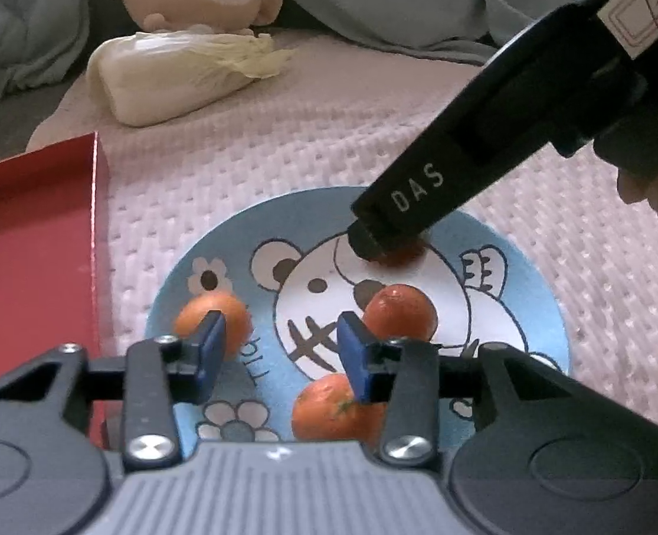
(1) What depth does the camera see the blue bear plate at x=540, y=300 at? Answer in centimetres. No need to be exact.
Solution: 21 centimetres
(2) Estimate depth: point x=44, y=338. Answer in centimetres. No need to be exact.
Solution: 20 centimetres
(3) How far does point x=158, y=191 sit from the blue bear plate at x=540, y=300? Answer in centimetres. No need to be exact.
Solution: 25 centimetres
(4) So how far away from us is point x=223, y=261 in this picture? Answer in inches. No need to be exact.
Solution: 9 inches
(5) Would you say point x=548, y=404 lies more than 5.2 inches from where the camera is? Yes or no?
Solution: no
